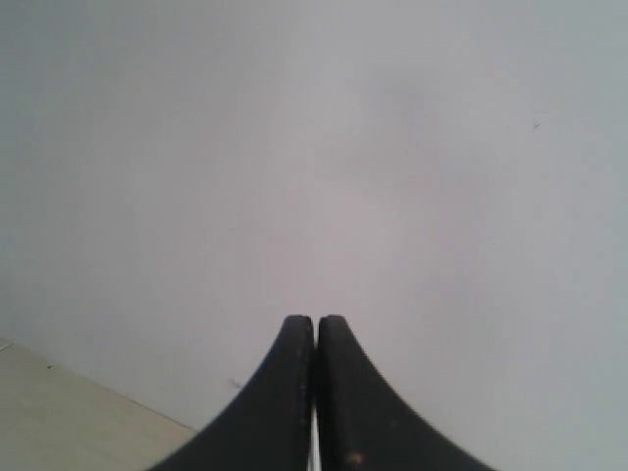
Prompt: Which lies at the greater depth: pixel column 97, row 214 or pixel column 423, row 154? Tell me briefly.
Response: Pixel column 97, row 214 sits farther back.

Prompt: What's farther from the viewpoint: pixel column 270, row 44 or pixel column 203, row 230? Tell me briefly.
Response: The farther one is pixel column 203, row 230.

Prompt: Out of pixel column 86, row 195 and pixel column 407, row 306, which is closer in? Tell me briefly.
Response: pixel column 407, row 306

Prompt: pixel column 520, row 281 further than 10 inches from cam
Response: Yes.

